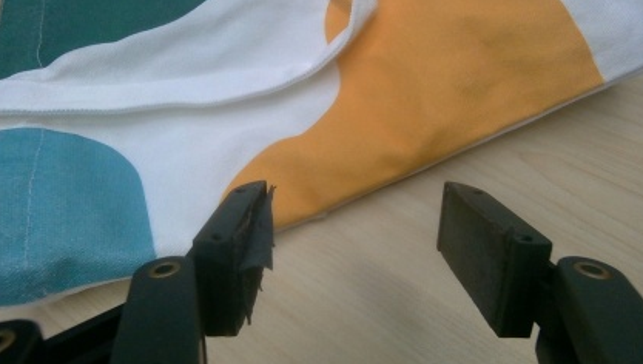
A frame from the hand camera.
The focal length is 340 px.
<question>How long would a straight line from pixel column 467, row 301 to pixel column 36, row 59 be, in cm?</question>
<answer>29.4 cm.</answer>
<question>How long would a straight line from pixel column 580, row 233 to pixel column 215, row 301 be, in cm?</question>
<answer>16.7 cm.</answer>
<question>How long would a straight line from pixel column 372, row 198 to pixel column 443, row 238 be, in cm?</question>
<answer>6.9 cm.</answer>
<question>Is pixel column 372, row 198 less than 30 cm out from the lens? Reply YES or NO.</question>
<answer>YES.</answer>
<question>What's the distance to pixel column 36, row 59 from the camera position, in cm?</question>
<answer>22.0 cm.</answer>
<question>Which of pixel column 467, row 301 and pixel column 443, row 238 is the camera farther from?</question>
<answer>Pixel column 467, row 301.</answer>
